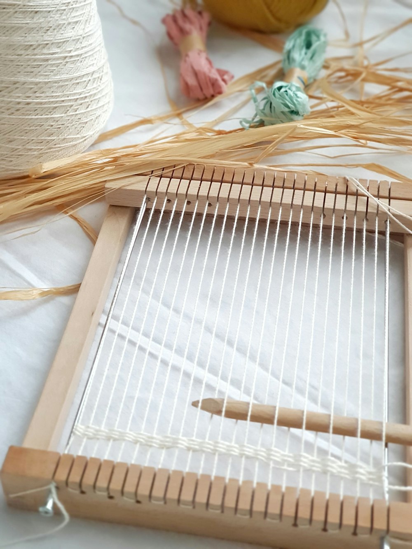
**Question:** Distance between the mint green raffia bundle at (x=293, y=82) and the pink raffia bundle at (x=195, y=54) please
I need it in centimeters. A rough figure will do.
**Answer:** 9 centimeters.

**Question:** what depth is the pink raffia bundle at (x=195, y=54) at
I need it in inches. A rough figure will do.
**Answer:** 29 inches.

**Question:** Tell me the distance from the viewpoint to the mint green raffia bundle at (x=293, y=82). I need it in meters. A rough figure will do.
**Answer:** 0.70 meters.

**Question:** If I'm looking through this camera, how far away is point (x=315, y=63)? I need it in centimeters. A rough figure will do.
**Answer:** 73 centimeters.

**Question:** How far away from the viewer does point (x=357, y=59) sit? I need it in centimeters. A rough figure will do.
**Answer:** 76 centimeters.

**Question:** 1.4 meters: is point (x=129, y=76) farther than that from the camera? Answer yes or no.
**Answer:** No.

